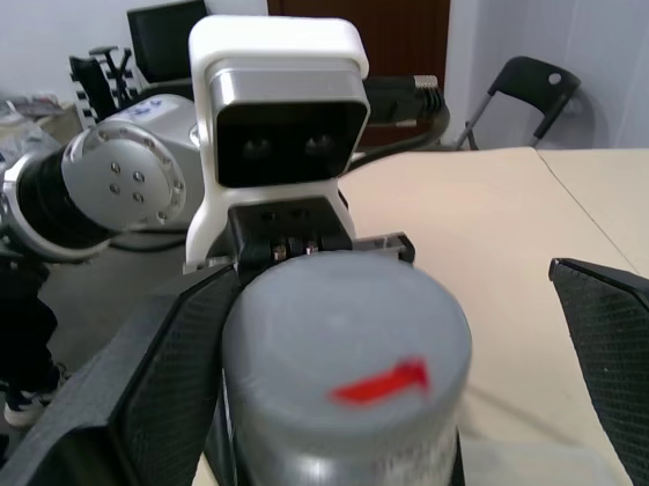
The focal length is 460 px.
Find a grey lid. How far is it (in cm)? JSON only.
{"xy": [348, 338], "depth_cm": 8.3}
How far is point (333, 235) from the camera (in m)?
0.143
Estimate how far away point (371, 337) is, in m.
0.083
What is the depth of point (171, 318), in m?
0.068
